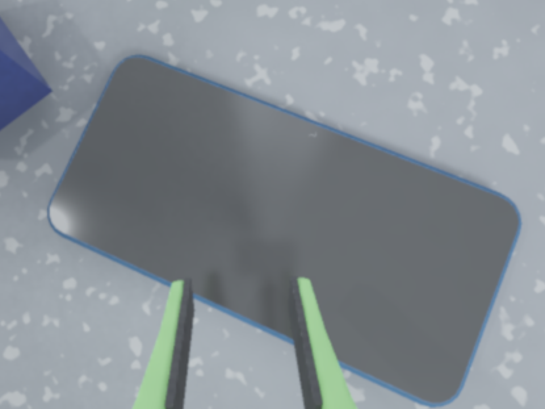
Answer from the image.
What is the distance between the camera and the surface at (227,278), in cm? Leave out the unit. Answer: 13.5
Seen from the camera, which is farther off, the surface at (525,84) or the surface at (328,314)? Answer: surface at (525,84)
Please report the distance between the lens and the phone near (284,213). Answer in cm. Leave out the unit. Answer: 13.9
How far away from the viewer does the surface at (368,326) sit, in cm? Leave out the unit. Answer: 13.4
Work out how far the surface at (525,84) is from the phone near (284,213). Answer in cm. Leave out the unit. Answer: 10.3
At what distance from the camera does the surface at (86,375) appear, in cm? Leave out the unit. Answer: 13.7
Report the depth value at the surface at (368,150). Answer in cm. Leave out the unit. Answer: 14.2
